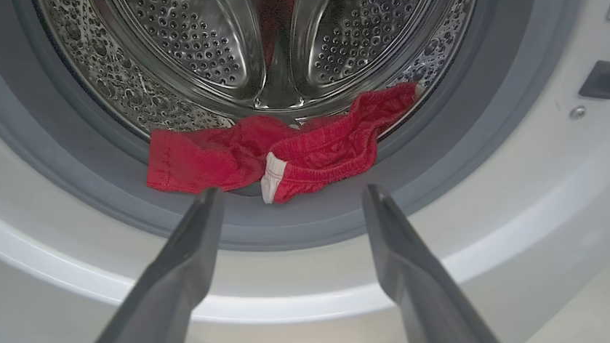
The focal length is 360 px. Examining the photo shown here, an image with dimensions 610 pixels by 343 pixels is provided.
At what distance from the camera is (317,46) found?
513mm

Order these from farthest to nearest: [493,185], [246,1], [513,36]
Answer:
[246,1] → [493,185] → [513,36]

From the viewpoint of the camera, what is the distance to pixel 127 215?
0.244 metres

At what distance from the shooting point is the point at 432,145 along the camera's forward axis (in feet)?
0.784

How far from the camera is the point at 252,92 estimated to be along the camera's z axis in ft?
1.811

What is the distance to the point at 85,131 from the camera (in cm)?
22.9

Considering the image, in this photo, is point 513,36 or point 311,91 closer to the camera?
point 513,36

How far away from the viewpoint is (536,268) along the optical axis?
28.7 centimetres

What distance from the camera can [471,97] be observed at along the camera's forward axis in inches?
8.42

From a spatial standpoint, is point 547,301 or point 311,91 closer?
point 547,301

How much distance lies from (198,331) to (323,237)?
0.159 meters

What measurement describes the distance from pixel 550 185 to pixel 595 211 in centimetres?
4.2

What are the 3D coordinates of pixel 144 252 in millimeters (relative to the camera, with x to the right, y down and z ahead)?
(-123, 62, 268)

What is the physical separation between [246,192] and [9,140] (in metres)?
0.159

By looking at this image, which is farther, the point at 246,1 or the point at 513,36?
the point at 246,1

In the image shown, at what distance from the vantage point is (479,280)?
294 millimetres

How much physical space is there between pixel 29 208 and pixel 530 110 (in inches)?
12.72

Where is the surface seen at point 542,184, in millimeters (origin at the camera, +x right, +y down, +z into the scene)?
(153, 8, 234)

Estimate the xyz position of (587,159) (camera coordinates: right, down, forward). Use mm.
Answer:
(172, -7, 219)

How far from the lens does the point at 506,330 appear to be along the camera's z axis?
1.151 ft

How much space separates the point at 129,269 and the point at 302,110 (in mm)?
366

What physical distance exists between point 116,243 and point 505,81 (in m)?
0.276

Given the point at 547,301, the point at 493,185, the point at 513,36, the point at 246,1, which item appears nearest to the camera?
the point at 513,36
